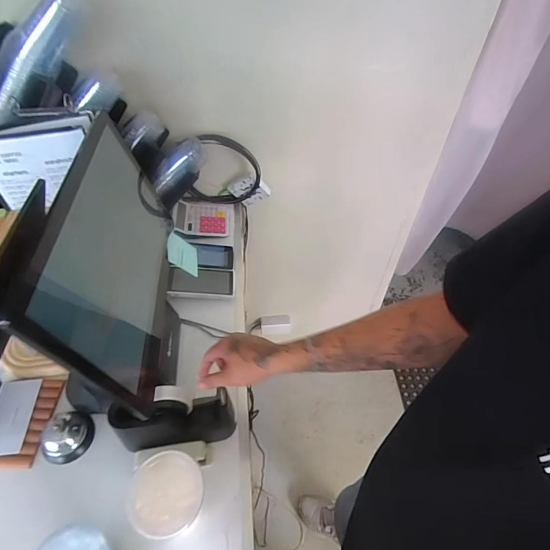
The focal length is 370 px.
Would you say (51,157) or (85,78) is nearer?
(51,157)

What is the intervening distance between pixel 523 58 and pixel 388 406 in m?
1.234

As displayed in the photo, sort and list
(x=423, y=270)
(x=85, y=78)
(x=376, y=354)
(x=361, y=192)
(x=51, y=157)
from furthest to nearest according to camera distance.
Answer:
(x=423, y=270) > (x=361, y=192) > (x=85, y=78) > (x=51, y=157) > (x=376, y=354)

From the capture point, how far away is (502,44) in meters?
0.939

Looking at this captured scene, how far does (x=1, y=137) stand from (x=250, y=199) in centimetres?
57.7

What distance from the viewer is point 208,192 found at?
3.368ft

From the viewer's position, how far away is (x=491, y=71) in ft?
3.235

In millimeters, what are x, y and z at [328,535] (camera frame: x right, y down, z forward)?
(168, 824, 1198)

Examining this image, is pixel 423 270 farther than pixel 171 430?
Yes

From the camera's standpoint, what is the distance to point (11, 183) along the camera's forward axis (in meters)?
0.679

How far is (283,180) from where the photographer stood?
1.098m

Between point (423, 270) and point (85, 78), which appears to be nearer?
point (85, 78)

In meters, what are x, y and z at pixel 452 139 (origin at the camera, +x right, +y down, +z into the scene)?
(0.516, -0.396, 1.071)

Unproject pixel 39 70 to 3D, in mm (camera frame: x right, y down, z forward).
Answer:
(-427, -372, 634)

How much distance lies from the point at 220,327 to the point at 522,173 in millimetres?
1676

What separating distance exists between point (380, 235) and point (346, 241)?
11.8 cm

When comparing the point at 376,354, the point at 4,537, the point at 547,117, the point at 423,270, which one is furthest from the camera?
the point at 423,270

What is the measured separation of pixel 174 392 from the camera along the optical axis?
1.771 feet

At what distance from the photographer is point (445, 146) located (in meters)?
1.080

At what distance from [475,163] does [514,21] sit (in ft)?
1.466

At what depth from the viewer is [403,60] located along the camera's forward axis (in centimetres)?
77.9

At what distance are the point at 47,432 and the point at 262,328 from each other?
97.9cm

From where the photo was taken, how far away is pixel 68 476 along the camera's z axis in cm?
58.1
